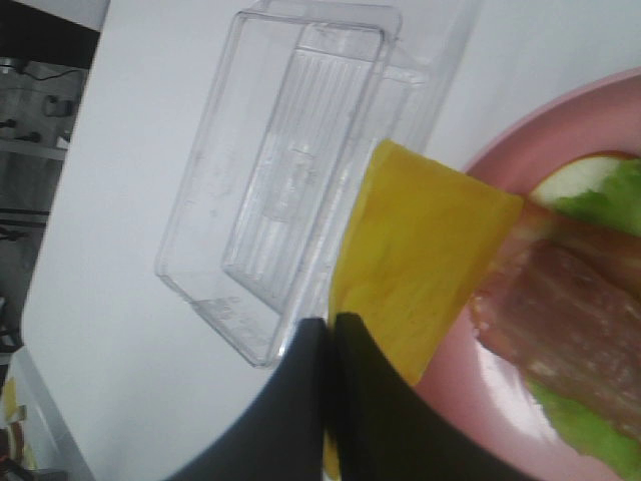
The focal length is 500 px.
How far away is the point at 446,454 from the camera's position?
65mm

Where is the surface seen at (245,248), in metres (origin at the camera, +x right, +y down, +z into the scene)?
(-0.055, 0.020, 0.368)

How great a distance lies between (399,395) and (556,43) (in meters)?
0.211

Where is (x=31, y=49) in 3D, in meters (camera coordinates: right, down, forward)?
(-0.741, -0.441, 1.296)

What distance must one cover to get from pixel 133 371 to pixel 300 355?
0.419 meters

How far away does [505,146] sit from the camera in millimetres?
214

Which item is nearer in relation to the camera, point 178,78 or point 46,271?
point 178,78

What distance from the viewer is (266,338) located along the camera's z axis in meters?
0.301

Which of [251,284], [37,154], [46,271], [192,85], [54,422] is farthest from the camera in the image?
[37,154]

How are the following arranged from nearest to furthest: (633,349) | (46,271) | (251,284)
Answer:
(633,349) < (251,284) < (46,271)

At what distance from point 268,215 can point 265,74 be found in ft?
0.353

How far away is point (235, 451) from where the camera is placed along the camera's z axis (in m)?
0.067

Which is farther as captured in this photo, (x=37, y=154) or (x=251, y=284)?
(x=37, y=154)

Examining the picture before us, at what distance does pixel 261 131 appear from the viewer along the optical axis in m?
0.371

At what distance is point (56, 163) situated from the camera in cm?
287.0

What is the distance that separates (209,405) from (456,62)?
293 millimetres

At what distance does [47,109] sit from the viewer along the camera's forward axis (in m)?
3.047

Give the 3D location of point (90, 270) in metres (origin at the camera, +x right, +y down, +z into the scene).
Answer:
(-0.251, 0.053, 0.551)

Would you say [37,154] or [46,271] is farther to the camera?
[37,154]

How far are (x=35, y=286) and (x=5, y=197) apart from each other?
3.252 metres

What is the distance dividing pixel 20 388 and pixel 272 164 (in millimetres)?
1200

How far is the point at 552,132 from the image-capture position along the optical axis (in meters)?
0.208

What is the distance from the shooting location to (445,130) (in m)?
0.268
